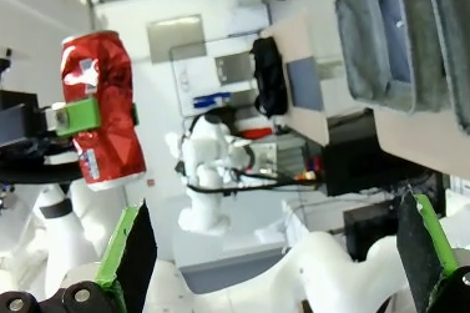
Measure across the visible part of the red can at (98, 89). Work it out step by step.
Actual size ≈ 12.4 cm
Opposite edges: (90, 34), (113, 186)
Size in pixels = sqrt((113 - 90)^2 + (186 - 34)^2) = 154 px
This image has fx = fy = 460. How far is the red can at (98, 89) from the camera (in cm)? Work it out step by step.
Depth = focal length * actual size / size in pixels = 460 * 12.4 / 154 = 37.0 cm
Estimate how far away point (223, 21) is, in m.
5.66
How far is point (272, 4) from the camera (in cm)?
543.5
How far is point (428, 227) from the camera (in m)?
0.11
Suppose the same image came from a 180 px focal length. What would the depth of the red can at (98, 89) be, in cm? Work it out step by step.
Depth = focal length * actual size / size in pixels = 180 * 12.4 / 154 = 14.5 cm
